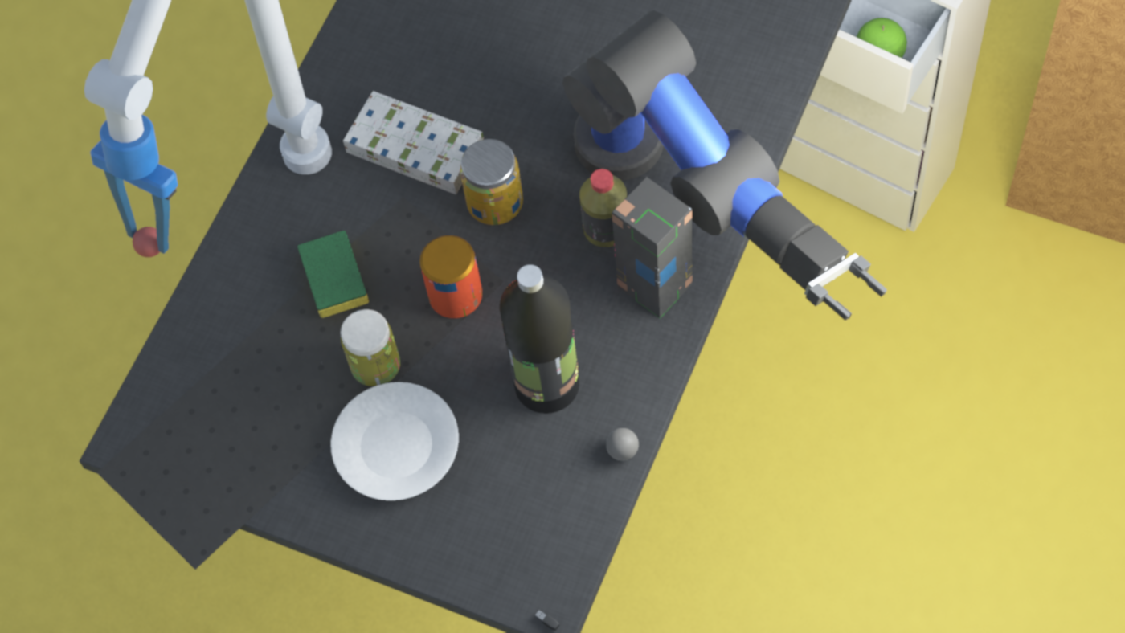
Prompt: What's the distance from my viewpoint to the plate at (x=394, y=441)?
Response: 2.72 m

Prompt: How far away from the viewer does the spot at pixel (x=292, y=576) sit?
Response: 3.54 m

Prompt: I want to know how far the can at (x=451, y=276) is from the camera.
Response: 2.70 m

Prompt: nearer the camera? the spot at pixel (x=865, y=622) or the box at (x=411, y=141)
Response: the box at (x=411, y=141)

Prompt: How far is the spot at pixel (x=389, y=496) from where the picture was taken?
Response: 2.67 m

